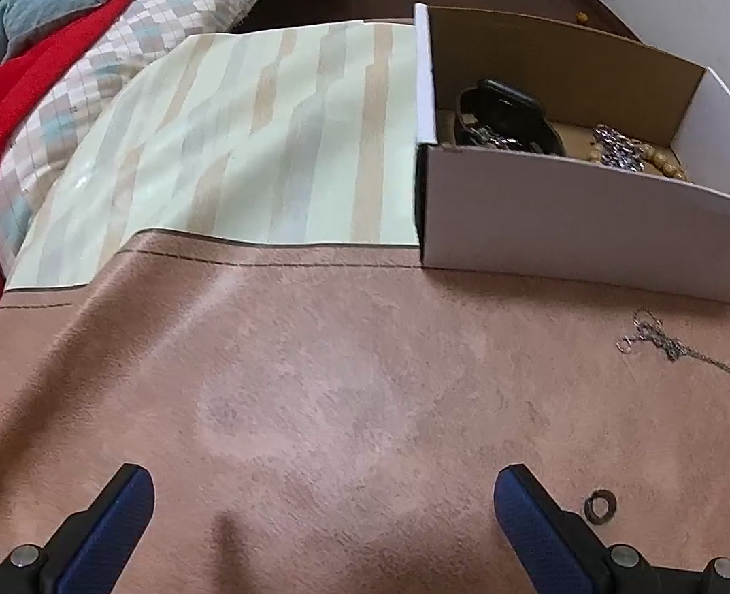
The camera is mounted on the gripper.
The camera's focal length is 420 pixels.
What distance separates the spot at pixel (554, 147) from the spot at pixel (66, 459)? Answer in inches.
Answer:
11.2 in
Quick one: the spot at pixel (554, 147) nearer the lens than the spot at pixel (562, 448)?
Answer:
nope
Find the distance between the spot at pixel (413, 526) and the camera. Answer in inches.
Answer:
5.1 in
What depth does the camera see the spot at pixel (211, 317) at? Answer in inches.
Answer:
6.9 in
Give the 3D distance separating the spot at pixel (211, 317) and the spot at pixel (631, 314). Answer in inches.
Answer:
7.5 in
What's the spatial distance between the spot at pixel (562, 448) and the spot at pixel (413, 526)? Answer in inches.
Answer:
2.5 in
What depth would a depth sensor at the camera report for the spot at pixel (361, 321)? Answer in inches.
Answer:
6.7 in
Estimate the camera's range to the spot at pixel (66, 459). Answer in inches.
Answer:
5.7 in
